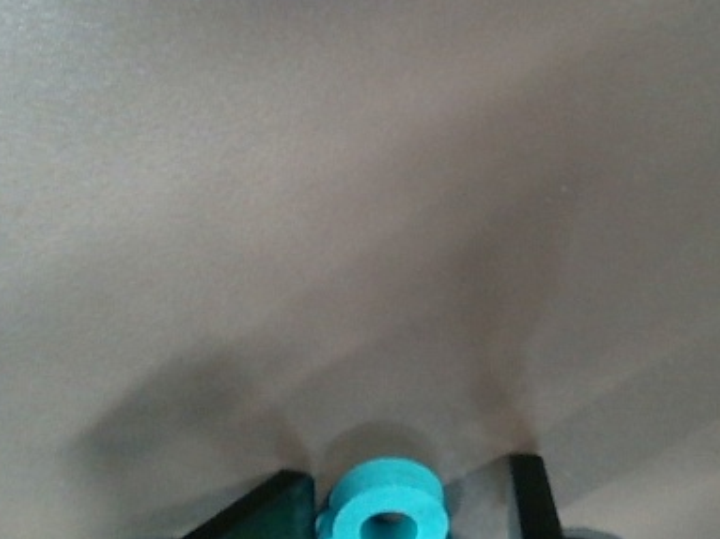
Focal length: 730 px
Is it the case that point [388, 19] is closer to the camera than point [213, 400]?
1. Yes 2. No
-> 1.
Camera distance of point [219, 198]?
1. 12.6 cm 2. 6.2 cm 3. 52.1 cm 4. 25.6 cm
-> 1.
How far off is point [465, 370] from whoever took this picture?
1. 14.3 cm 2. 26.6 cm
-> 1.
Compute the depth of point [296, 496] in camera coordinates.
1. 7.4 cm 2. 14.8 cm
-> 2.
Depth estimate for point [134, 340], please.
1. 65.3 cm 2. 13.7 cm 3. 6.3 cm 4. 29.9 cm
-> 2.
